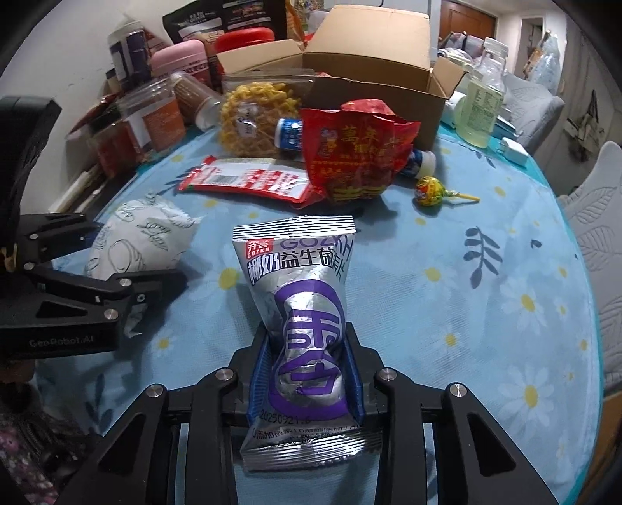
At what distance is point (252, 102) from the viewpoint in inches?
7.30

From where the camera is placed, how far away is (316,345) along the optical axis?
8.3cm

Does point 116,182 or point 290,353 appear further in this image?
point 116,182

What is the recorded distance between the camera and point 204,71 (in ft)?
0.962

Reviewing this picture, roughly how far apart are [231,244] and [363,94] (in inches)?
6.78

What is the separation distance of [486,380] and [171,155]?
0.387 metres

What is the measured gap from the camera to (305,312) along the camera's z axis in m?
0.089

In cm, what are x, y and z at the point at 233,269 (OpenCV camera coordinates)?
(-4.7, 0.2, 15.3)

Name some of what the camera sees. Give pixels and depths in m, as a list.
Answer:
- blue flowered tablecloth (486, 311): 0.124 m
- lollipop (431, 190): 0.168 m
- crumpled red bag (357, 152): 0.142 m

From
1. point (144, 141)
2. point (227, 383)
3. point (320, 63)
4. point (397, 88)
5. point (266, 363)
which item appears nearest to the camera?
point (227, 383)

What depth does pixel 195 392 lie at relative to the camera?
6.2cm

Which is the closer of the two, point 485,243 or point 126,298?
point 126,298

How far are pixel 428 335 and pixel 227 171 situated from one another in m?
0.208

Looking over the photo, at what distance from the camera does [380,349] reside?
0.119 meters

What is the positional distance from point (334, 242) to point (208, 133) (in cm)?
29.3

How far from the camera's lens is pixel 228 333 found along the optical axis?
0.127 meters

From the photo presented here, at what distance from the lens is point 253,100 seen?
184mm

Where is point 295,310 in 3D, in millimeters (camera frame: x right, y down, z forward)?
(-4, 17, 90)
